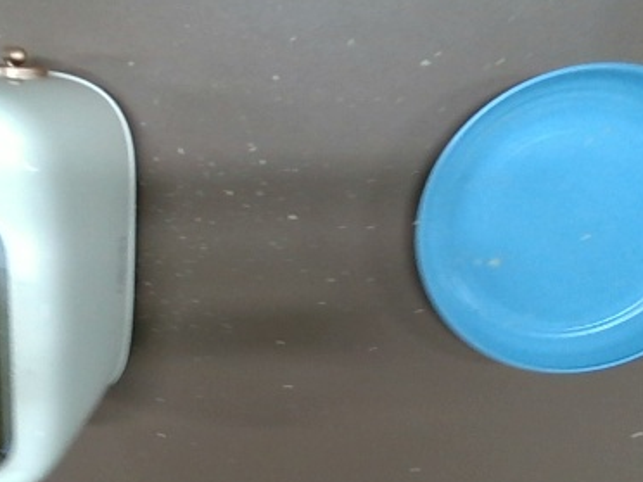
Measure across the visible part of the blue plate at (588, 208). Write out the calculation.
True size ≈ 19.8 cm
Edges: (586, 64), (586, 370)
Size in pixels = 370 - 64 = 306 px
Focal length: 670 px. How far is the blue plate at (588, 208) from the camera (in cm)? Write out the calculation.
Distance = focal length × true size / size in pixels = 670 × 19.8 / 306 = 43.4 cm
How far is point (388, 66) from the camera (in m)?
0.423
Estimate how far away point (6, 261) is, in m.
0.321
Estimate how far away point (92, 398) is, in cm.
41.5
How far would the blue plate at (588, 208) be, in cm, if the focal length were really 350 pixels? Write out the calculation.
Distance = focal length × true size / size in pixels = 350 × 19.8 / 306 = 22.6 cm
